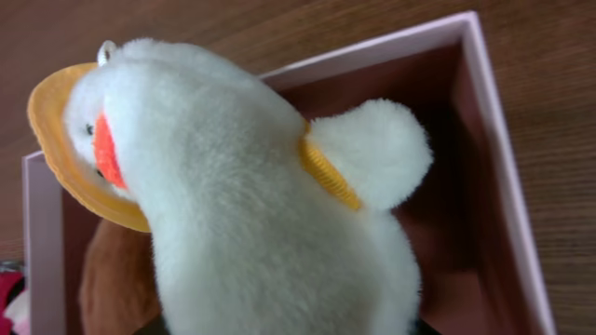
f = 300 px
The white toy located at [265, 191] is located 5 cm from the end effector's fingertips.
